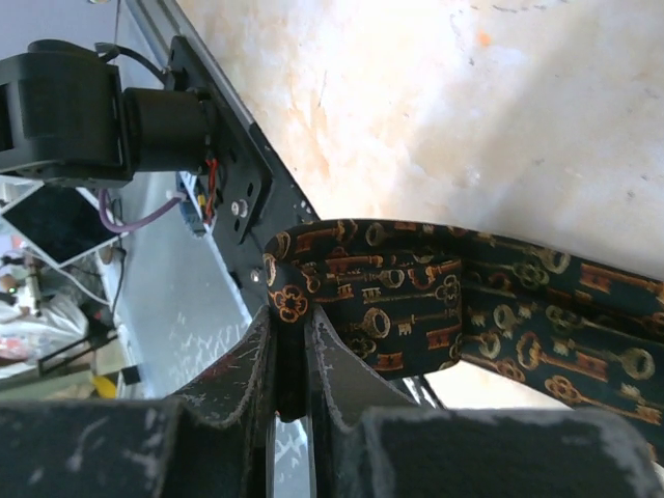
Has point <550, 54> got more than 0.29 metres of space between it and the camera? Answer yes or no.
no
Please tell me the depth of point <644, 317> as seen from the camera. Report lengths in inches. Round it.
5 inches
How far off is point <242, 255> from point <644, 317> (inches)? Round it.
10 inches
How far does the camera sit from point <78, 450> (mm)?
30 millimetres
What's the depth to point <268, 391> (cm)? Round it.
8 centimetres
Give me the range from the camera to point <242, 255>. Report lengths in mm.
340 millimetres
